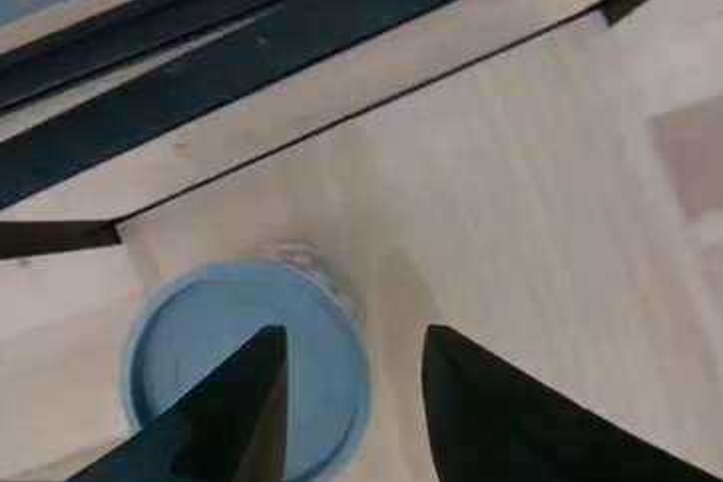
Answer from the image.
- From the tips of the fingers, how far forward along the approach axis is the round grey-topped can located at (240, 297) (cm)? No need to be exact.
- About 6 cm.
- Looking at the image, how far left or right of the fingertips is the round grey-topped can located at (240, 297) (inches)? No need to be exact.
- Left: 1 in.
